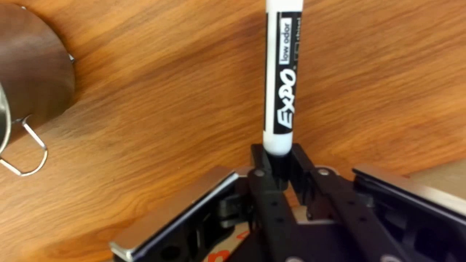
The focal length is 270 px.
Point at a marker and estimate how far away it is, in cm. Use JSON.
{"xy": [285, 90], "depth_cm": 13.9}
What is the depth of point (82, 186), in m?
0.257
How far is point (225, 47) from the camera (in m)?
0.194
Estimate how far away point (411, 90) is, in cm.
19.9
